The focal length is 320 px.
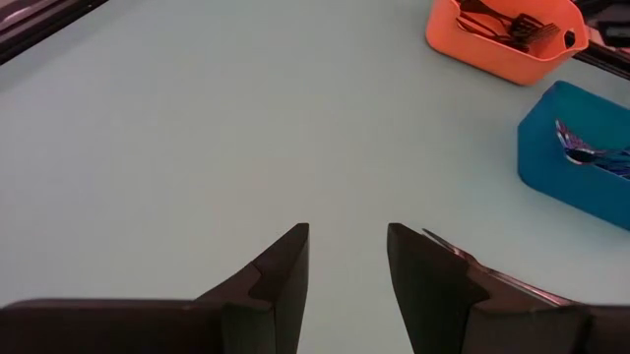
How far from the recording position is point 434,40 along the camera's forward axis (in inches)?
17.89

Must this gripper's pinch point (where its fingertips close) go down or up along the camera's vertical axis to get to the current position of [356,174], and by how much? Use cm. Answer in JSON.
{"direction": "up", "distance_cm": 2.5}

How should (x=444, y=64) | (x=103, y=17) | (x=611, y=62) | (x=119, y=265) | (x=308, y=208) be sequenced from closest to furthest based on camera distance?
1. (x=119, y=265)
2. (x=308, y=208)
3. (x=103, y=17)
4. (x=444, y=64)
5. (x=611, y=62)

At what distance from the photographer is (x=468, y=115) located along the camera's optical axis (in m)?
0.41

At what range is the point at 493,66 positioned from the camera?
449 mm

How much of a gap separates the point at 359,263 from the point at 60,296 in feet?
0.75

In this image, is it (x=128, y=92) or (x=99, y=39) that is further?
(x=99, y=39)

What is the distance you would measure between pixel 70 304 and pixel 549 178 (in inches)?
16.64

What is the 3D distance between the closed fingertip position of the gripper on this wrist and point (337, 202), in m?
0.20

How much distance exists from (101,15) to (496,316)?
46.8 centimetres

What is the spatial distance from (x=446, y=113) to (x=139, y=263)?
37.3cm

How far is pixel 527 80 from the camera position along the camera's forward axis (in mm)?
453

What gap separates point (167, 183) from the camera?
0.28 meters

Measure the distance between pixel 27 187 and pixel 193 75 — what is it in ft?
0.60

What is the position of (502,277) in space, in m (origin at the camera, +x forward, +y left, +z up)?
(0.306, -0.178, -0.094)

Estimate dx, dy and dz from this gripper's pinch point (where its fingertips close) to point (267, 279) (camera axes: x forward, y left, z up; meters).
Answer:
(-0.044, 0.021, -0.002)

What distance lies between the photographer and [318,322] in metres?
0.25

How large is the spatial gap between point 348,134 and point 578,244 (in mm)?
280

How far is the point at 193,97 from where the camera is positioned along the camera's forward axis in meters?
0.33

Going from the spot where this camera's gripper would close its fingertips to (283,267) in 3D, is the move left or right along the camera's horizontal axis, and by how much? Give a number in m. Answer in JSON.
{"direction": "left", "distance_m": 0.018}

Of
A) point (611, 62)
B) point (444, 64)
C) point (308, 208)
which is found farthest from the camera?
point (611, 62)

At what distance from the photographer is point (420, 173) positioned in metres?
0.35

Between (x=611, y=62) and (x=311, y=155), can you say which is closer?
(x=311, y=155)

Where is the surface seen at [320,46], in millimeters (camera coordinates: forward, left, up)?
(417, -3, 175)

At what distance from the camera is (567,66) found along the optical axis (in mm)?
512

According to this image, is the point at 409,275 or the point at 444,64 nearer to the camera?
the point at 409,275

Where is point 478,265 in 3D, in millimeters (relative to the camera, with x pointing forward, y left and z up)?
(307, -156, -82)
